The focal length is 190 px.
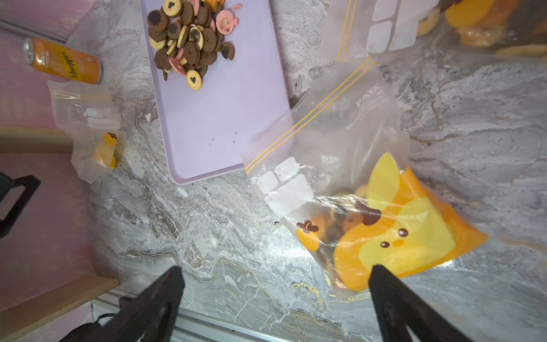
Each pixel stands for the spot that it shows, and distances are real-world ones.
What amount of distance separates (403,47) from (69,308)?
30.07 inches

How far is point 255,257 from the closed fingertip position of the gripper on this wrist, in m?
0.23

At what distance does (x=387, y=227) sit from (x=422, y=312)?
0.12m

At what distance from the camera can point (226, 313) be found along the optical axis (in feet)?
1.14

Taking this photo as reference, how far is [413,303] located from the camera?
2.77 inches

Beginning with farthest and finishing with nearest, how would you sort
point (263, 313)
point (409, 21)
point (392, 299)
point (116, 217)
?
point (116, 217)
point (263, 313)
point (409, 21)
point (392, 299)

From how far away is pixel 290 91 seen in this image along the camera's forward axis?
0.875 ft

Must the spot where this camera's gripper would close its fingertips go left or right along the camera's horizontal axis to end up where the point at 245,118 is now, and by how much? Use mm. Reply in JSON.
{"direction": "left", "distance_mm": 44}

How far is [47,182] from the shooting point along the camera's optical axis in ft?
1.88

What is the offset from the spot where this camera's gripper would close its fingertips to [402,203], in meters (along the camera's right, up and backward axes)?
(0.110, 0.022, -0.069)

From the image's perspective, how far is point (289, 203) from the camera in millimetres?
218

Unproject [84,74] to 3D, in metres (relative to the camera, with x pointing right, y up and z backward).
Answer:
(-0.463, 0.212, -0.468)

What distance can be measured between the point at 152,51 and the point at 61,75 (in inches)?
9.86

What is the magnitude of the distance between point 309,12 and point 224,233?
1.104ft

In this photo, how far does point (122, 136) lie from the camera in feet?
1.56

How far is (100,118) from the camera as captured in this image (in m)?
0.43

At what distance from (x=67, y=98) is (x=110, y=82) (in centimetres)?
11.8

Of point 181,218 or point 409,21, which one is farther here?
point 181,218

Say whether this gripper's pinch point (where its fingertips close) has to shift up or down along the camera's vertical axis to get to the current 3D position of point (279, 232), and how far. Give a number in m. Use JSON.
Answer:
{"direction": "down", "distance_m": 0.040}

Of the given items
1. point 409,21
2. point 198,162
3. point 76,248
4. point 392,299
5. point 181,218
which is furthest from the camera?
point 76,248

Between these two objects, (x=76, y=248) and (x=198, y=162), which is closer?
(x=198, y=162)

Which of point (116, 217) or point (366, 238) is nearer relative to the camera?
point (366, 238)

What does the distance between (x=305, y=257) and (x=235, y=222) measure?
0.13 m

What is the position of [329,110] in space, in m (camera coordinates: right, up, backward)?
(0.060, 0.057, -0.205)

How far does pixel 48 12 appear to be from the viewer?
0.54 meters

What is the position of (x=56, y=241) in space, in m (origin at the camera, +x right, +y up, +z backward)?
(-0.647, -0.205, -0.571)

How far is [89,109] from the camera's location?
412 millimetres
